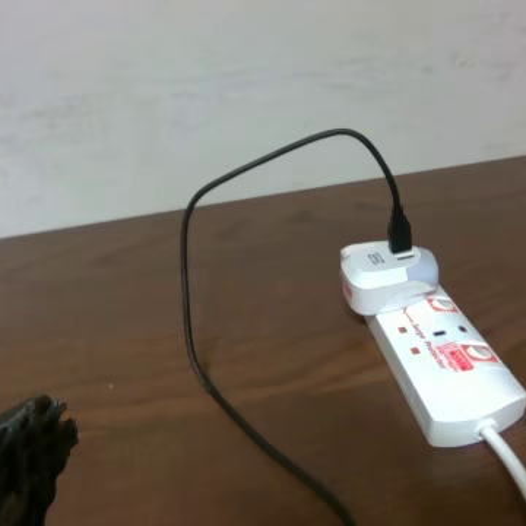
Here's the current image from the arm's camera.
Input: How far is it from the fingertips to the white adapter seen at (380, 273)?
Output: 10.5in
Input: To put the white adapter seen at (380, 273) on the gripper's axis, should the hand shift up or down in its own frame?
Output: down
